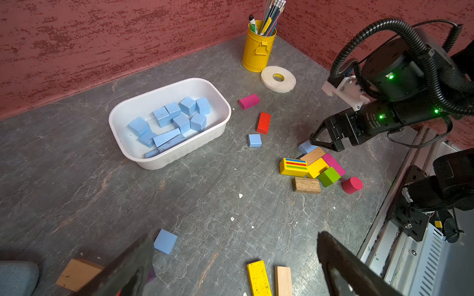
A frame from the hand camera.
Tell me how far into the scene the pale blue cube at (x=180, y=120) sits, measured from the camera.
1: 0.100 m
2: 0.404 m
3: 0.202 m
4: 0.050 m
-> 2
Check whether the blue brick at (x=165, y=241) measures more than 0.02 m from side to side.
1: Yes
2: No
-> 1
